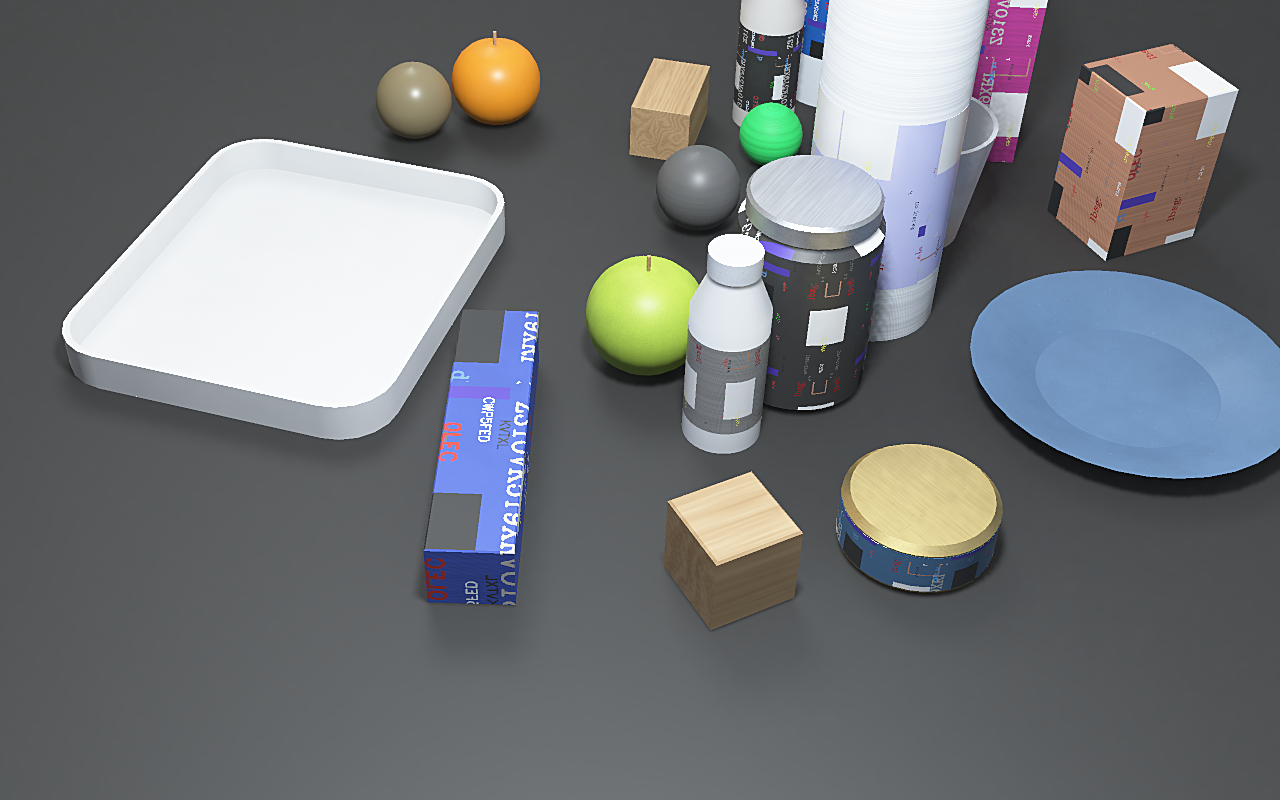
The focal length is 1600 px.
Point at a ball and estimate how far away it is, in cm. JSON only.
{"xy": [698, 187], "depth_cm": 104.0}
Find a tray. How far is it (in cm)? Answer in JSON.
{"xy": [290, 288], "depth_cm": 101.3}
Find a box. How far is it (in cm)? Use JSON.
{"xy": [483, 461], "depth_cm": 84.4}
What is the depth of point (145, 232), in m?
1.017
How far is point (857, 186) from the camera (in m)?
0.888
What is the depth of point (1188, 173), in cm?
104.9
